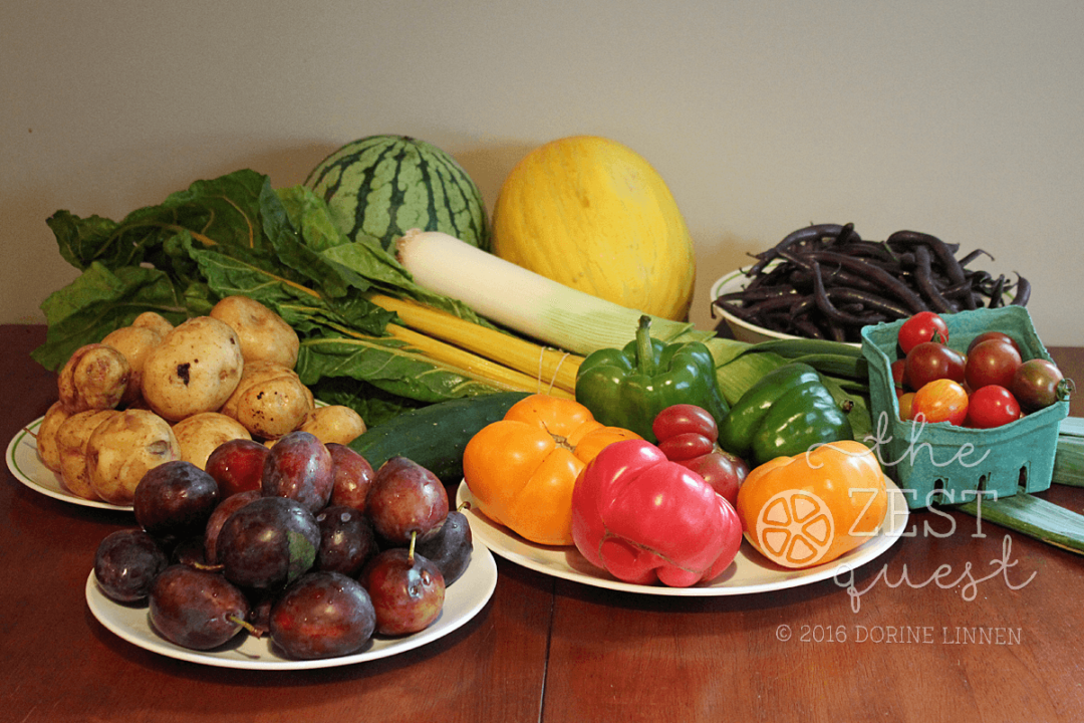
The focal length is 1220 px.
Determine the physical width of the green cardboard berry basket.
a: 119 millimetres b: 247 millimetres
a
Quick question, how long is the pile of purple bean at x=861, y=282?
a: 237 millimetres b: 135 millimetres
a
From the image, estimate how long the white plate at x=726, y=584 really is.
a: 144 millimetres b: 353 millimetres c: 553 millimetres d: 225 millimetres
d
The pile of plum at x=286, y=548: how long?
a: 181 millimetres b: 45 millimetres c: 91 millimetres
a
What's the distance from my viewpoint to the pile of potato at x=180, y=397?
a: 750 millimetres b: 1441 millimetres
a
